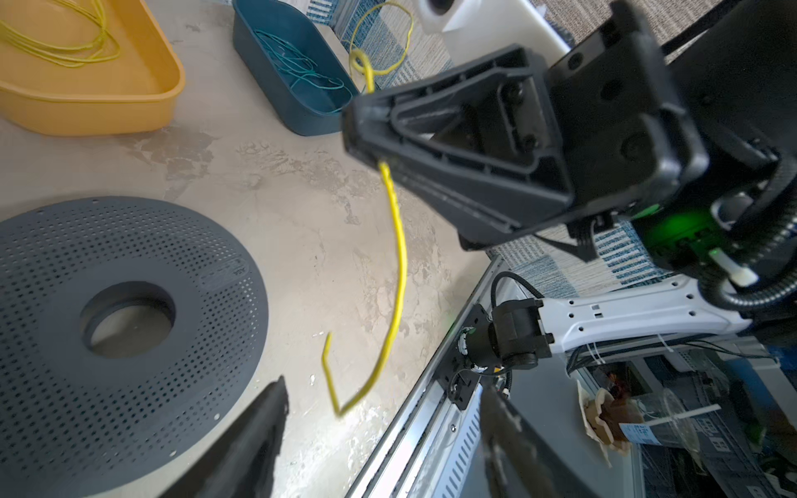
Is the grey perforated disc seen at (x=98, y=417) to the left or right of the blue bin seen at (x=300, y=104) in the image?
[a] right [b] left
-> [b] left
The grey perforated disc seen at (x=98, y=417) is staying where it is; to get the blue bin seen at (x=300, y=104) there, must it go farther from the camera or closer to it?
[a] closer [b] farther
-> [a] closer
When the blue bin seen at (x=300, y=104) is moved to the grey perforated disc seen at (x=98, y=417), is the motion up or down in the image?
[a] down [b] up
-> [a] down
